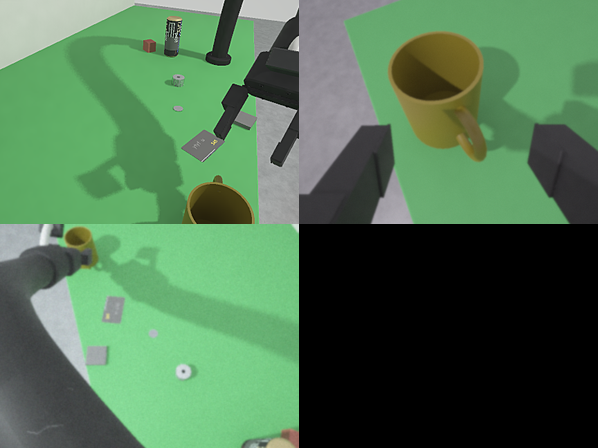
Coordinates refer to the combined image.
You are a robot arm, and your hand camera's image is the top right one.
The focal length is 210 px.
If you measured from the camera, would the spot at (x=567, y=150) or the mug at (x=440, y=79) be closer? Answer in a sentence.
Of the spot at (x=567, y=150) and the mug at (x=440, y=79), the one in front from the camera's view is the spot at (x=567, y=150).
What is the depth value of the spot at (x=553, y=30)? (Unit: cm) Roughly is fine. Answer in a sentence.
The depth of the spot at (x=553, y=30) is 31 cm.
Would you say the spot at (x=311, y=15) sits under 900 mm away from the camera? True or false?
False.
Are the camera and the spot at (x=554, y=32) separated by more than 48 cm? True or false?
False.
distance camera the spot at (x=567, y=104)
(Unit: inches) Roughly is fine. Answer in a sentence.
From where the picture was taken, the spot at (x=567, y=104) is about 10 in away.
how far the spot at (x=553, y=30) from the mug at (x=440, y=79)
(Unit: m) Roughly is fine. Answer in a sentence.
The vector from the spot at (x=553, y=30) to the mug at (x=440, y=79) has a length of 0.18 m.
